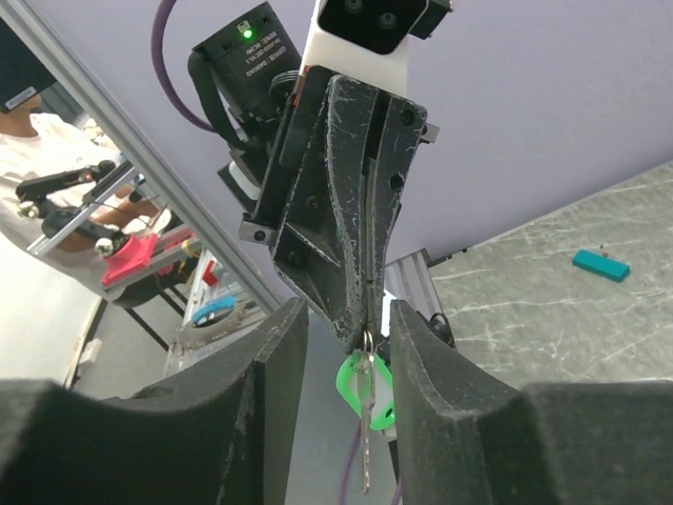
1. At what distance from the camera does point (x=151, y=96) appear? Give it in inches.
It's roughly 25.9 in from the lens.
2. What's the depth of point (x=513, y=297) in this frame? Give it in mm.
That's 690 mm.
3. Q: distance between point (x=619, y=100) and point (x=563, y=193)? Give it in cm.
Close to 17.4 cm.
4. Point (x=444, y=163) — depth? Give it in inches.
Close to 29.6 in.
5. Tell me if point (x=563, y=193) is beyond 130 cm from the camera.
No
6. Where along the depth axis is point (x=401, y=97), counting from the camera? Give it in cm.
About 21.9 cm from the camera.
